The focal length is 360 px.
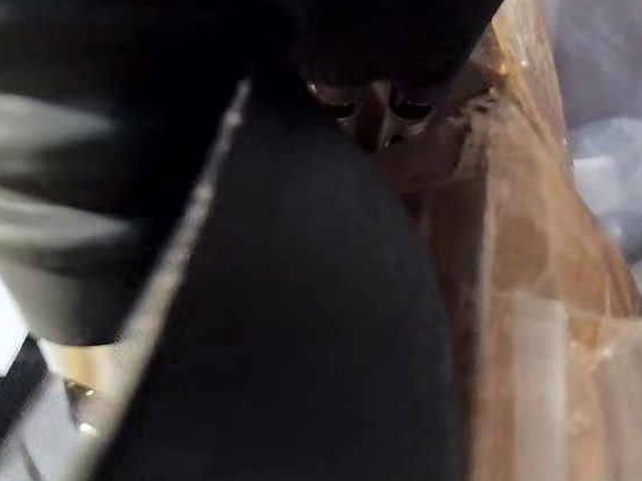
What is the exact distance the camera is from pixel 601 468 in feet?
0.281

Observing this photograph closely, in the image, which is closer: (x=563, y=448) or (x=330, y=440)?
(x=330, y=440)

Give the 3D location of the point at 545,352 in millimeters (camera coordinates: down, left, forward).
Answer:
(28, -56, 90)

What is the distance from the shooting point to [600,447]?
0.087 metres

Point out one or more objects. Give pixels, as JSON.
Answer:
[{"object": "cardboard", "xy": [530, 249]}]

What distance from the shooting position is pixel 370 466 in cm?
4.9

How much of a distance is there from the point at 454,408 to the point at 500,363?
0.081ft

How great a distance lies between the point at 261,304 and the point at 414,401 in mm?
31

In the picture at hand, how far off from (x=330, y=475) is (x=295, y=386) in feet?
0.039

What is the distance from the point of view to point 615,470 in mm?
87

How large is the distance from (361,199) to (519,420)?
64mm

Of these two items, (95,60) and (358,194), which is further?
(358,194)

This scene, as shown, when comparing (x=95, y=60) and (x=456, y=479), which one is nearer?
(x=95, y=60)

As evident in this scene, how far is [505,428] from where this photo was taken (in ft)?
0.262

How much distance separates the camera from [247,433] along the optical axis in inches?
1.61

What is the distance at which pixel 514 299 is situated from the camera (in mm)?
92

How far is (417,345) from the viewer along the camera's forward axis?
61mm

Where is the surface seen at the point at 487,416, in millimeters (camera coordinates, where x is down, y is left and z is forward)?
(39, -37, 80)
